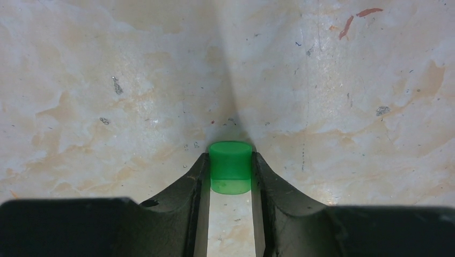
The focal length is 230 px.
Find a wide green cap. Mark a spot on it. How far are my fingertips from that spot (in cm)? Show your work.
Where the fingertips would meet: pixel (231, 158), depth ≈ 14.9 cm
Wide green cap: pixel (229, 166), depth ≈ 13.6 cm
Forward = object depth − fingertip depth = 13.6 − 14.9 = -1.3 cm
Right of the fingertips ≈ -0.1 cm
Down from the fingertips ≈ 0.3 cm
Distance = √(forward² + right² + down²) = √((-1.3)² + (-0.1)² + 0.3²) = 1.3 cm
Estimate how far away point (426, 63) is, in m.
0.12
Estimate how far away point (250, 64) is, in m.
0.12
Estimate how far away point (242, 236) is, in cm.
18.6
